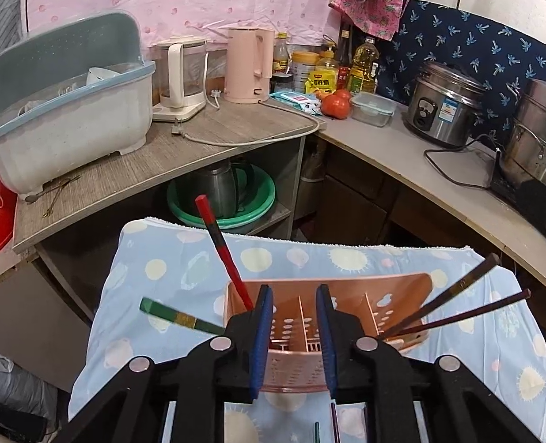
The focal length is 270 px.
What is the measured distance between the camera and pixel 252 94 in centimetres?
77.0

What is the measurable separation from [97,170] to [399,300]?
0.577 meters

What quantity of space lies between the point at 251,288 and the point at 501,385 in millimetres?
389

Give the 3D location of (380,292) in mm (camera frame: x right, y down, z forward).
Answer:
(102, 69, 240)

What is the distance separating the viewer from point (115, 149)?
1.639ft

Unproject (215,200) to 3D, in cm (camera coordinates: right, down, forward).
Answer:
(-16.9, -6.1, 78.3)

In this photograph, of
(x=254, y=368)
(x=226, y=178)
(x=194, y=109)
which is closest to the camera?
(x=254, y=368)

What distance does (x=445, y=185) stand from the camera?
1.884 ft

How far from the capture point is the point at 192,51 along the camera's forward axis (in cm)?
58.7

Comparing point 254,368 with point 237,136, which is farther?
point 237,136

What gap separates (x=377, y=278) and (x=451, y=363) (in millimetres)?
171

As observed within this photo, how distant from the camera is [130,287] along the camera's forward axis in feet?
1.129

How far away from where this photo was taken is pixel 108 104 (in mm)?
411

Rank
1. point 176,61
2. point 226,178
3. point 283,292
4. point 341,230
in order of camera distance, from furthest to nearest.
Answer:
point 341,230
point 226,178
point 176,61
point 283,292

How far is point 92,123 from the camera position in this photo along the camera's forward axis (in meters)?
0.412

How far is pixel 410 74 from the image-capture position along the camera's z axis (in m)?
0.960

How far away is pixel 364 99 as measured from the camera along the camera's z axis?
80.5cm

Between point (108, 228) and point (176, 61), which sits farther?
point (108, 228)

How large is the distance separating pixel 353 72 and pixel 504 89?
2.018 ft

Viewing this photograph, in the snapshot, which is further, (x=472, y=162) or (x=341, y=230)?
(x=341, y=230)

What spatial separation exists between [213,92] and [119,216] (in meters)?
0.511

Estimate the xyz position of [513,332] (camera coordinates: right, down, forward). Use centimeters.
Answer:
(39.2, 18.7, 28.7)

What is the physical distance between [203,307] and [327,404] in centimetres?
19.9
